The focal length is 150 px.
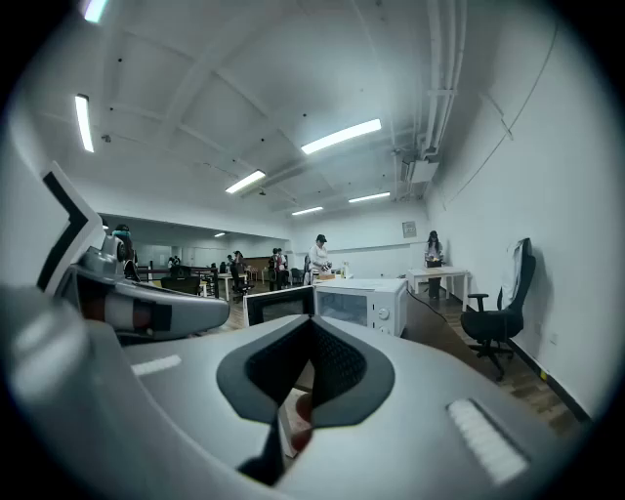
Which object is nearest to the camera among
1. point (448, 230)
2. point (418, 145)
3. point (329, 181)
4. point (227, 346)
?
point (227, 346)

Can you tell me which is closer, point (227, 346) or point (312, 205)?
point (227, 346)

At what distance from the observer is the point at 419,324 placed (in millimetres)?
623

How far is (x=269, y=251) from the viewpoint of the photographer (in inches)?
222.43

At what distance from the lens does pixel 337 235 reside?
215.61 inches

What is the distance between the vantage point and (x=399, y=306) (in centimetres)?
52.5

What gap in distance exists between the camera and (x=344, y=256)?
5381 mm

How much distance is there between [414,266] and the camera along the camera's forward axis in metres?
4.240

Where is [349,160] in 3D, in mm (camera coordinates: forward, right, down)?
(3263, 842, -2081)

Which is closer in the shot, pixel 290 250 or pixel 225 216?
pixel 225 216

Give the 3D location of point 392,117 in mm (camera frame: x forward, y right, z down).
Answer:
(1669, 1179, -1953)

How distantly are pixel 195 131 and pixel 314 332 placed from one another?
3921mm

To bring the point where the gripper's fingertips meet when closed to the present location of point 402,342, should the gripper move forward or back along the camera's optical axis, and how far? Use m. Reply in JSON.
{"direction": "back", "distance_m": 0.041}

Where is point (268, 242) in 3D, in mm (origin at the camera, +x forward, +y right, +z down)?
(5688, -1834, -133)

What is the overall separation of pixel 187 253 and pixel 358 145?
6147 mm

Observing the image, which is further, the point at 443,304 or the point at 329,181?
the point at 329,181

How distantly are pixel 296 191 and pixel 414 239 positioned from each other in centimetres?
425.0

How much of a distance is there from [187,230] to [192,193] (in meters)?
1.689

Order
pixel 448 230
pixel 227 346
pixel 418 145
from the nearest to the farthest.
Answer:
pixel 227 346
pixel 418 145
pixel 448 230

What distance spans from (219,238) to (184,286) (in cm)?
426.4

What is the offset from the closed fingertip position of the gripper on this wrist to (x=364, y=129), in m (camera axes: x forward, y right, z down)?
(1.535, 0.687, -1.635)

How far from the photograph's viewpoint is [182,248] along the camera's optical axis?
4136 mm

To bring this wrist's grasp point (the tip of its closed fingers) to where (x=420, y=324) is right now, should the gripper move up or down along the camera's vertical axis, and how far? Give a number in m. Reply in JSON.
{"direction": "down", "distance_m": 0.359}

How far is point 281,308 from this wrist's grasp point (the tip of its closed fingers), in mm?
594

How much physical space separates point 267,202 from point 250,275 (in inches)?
111.74

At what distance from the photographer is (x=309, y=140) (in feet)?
8.920

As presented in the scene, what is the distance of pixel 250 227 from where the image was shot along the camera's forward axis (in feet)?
16.190
